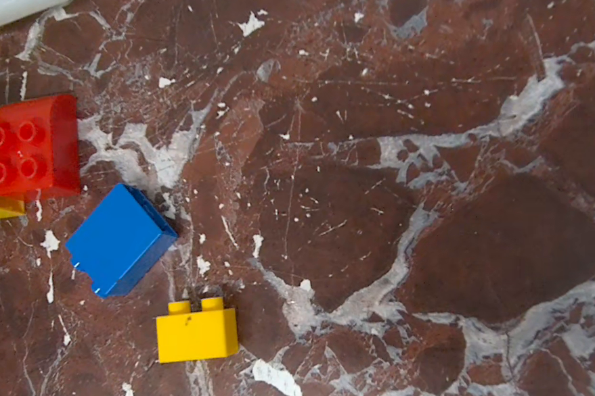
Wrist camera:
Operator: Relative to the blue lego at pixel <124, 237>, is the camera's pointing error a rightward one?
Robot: Yes
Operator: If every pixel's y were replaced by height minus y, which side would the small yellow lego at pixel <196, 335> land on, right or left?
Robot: Left
